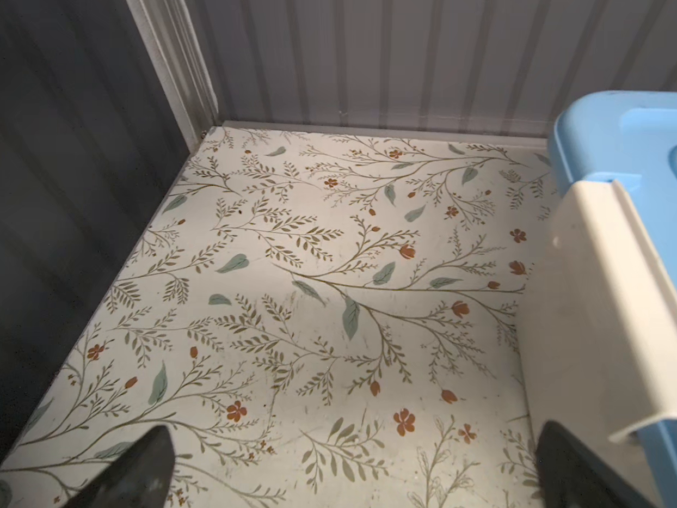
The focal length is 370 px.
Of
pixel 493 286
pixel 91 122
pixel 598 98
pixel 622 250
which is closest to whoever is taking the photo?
pixel 622 250

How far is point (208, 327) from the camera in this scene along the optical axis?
33.3 cm

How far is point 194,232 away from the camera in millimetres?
399

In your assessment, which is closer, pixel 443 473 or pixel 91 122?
pixel 443 473

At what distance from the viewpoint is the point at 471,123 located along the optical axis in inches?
19.59

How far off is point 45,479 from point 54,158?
0.245 m

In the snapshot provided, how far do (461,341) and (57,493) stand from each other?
0.311 meters

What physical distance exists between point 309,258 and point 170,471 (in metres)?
0.276

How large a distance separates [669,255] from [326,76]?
43.6 centimetres

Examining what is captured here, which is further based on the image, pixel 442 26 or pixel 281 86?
pixel 281 86

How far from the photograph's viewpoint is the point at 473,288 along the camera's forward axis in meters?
0.337

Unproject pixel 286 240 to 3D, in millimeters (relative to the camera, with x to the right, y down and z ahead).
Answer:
(-53, -14, 386)

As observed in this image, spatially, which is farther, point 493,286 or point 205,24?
point 205,24

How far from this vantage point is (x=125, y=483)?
0.260 ft

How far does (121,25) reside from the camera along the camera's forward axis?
400 millimetres

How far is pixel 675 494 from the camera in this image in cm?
9.9

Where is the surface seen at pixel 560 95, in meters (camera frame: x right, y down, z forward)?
(0.285, -0.189, 0.447)

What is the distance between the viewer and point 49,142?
0.335 meters

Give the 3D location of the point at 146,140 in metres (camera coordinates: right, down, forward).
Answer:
(-0.238, -0.133, 0.462)

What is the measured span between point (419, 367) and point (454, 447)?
2.28 inches

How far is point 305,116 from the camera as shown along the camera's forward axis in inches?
21.00

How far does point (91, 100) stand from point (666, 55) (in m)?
0.627

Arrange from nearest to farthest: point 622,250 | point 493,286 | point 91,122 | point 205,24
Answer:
point 622,250
point 493,286
point 91,122
point 205,24
